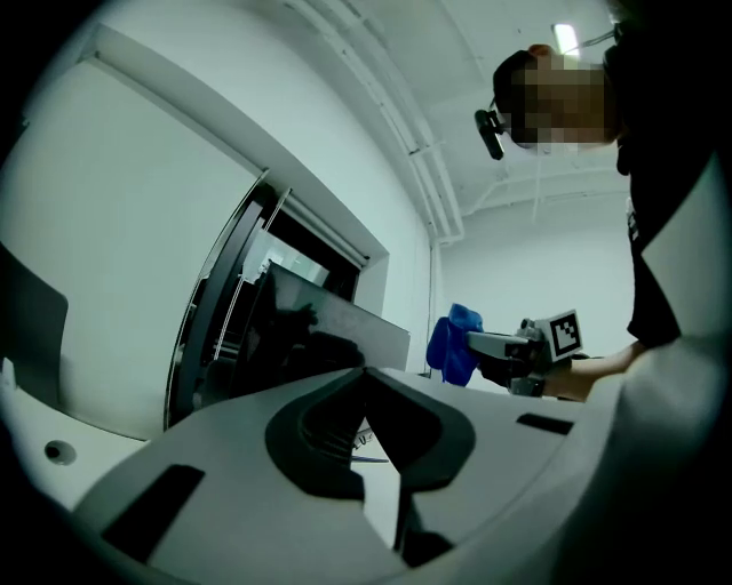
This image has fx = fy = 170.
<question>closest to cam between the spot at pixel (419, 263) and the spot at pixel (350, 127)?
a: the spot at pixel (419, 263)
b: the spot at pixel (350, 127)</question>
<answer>b: the spot at pixel (350, 127)</answer>
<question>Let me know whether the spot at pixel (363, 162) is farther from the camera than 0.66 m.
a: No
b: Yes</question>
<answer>b: Yes</answer>
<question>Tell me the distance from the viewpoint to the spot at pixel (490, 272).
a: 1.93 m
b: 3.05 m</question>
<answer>a: 1.93 m</answer>
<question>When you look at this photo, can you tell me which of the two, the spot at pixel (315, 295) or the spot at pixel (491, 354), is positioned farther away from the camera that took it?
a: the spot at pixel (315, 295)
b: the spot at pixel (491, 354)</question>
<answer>a: the spot at pixel (315, 295)</answer>
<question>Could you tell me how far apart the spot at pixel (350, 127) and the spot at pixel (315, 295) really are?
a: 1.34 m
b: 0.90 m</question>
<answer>a: 1.34 m</answer>
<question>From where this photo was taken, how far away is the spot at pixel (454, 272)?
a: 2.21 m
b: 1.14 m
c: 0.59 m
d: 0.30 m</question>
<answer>a: 2.21 m</answer>
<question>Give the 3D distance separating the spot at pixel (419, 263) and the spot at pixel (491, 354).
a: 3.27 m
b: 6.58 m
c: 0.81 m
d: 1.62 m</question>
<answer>d: 1.62 m</answer>
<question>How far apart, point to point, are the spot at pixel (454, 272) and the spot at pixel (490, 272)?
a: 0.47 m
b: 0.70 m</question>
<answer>a: 0.47 m</answer>
